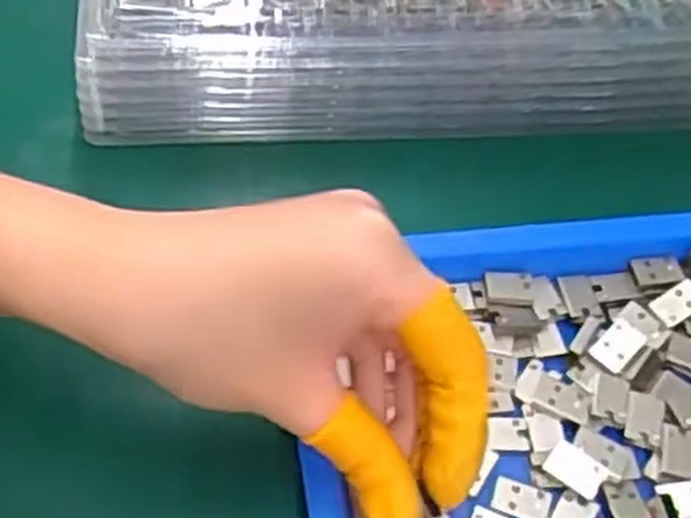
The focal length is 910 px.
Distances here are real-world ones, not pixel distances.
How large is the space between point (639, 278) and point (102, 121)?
0.22 m

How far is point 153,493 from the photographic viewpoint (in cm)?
32.8

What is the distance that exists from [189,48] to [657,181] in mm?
231

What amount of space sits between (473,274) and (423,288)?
0.11 meters

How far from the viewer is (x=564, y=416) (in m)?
0.33

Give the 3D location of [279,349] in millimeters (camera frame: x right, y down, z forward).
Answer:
(-17, 23, 238)

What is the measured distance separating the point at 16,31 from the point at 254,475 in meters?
0.32

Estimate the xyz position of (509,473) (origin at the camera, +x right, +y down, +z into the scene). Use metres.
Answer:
(0.054, 0.072, 0.318)

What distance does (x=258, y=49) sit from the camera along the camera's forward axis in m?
0.35

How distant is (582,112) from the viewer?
407mm

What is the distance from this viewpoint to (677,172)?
1.439 feet

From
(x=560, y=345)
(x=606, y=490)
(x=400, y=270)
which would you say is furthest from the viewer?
(x=560, y=345)

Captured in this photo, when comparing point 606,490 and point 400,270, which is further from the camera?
point 606,490

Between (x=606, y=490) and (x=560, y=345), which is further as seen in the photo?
(x=560, y=345)

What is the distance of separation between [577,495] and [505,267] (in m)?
0.09

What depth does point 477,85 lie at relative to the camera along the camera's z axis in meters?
0.38

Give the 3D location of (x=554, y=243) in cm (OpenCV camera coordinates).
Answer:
(7.8, -0.6, 35.2)

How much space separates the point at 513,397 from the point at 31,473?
0.17 metres

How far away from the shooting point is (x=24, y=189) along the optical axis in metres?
0.27

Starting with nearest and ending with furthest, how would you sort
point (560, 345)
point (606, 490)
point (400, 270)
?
point (400, 270), point (606, 490), point (560, 345)

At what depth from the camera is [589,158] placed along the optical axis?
0.43m

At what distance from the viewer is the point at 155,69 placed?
35.2cm

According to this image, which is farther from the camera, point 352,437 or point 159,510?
point 159,510
